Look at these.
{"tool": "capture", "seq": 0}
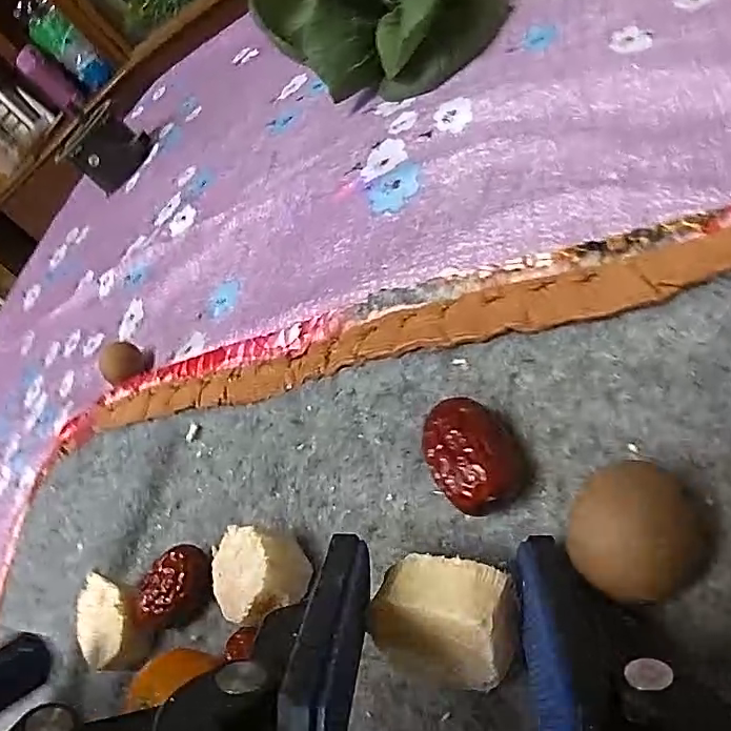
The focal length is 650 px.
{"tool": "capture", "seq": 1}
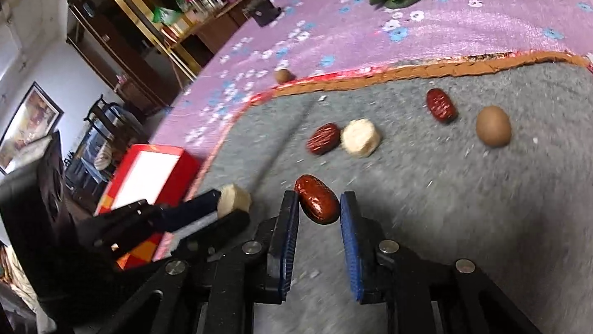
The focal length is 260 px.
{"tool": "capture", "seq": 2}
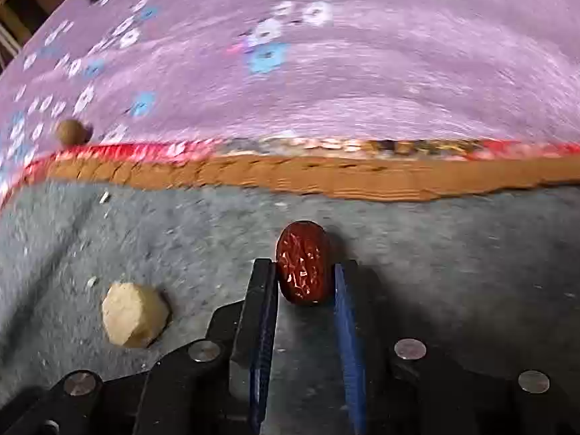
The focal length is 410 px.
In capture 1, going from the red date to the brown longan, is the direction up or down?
Up.

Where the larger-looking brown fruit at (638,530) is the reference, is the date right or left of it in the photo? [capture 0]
Left.

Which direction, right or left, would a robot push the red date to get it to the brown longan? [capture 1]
Right.

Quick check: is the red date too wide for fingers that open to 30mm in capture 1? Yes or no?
No.

